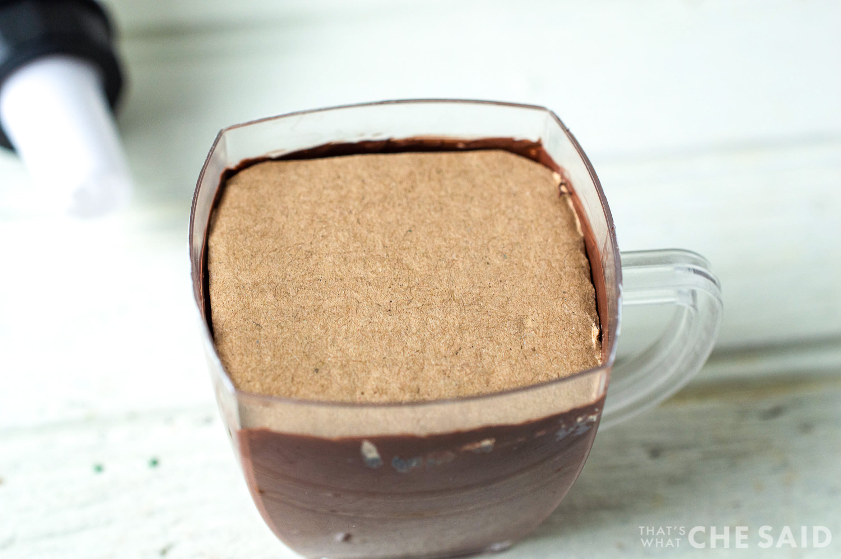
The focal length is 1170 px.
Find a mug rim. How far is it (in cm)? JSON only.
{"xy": [433, 401], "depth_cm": 13.9}
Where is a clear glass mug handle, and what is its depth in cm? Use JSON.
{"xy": [677, 337], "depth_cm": 16.9}
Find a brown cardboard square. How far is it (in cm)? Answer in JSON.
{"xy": [400, 278], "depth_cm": 15.5}
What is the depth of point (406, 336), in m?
0.150
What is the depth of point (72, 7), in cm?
21.8
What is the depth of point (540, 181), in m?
0.170
